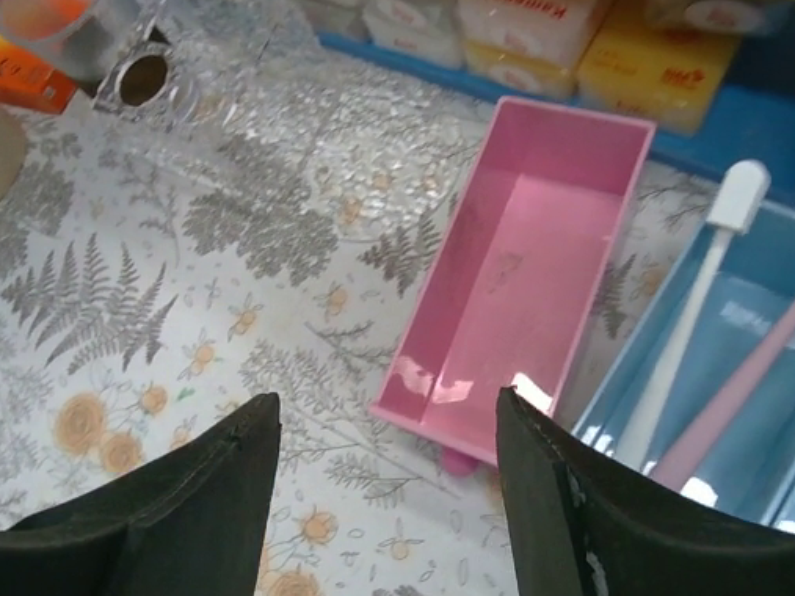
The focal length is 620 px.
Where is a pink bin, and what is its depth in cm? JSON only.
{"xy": [505, 301], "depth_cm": 34.2}
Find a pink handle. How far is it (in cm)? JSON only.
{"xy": [679, 463], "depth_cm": 27.1}
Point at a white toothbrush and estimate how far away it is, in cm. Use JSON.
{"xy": [745, 181], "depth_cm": 23.6}
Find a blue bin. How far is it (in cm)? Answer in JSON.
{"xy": [748, 474], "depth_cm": 28.0}
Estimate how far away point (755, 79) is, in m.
0.33
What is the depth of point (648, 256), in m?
0.33
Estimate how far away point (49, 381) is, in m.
0.42
